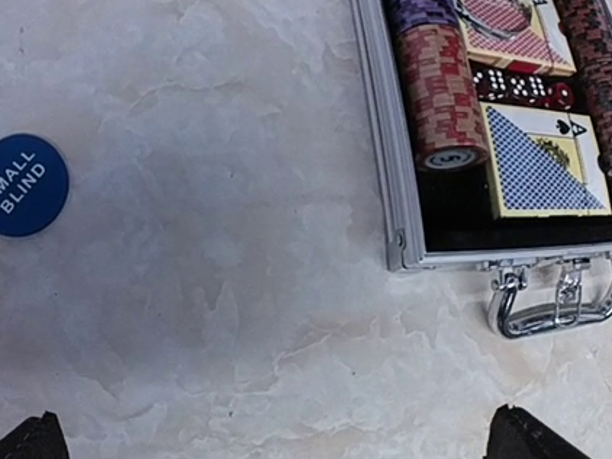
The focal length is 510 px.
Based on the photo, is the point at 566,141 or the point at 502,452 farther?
the point at 566,141

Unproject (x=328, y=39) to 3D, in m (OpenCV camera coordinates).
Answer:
(0.014, -0.106, 0.274)

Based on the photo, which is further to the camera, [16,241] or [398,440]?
[398,440]

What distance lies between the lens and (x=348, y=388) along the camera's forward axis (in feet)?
0.759

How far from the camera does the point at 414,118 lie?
0.802 ft

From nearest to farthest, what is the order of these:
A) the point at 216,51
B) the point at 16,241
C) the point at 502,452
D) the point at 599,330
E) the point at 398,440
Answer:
the point at 502,452
the point at 16,241
the point at 398,440
the point at 216,51
the point at 599,330

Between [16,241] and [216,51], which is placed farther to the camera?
[216,51]

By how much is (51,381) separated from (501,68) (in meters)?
0.292

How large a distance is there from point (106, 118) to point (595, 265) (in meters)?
0.295

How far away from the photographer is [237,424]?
214 mm

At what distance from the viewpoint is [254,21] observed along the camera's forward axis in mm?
265

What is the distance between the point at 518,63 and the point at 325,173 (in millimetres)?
143

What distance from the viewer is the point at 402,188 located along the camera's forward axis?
0.232 meters

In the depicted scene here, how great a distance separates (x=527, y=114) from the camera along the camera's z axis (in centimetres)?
26.9

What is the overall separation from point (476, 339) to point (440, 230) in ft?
0.222

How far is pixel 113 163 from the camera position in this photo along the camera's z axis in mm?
225

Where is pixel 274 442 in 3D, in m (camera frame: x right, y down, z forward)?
(-0.013, 0.095, 0.216)

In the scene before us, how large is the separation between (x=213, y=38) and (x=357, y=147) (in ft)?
0.313

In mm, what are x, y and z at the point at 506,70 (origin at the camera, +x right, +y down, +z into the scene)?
(124, -94, 286)

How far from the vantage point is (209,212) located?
233 millimetres

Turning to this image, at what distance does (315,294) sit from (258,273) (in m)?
0.028

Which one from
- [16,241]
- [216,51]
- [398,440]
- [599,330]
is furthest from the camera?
[599,330]

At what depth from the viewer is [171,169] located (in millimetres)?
233
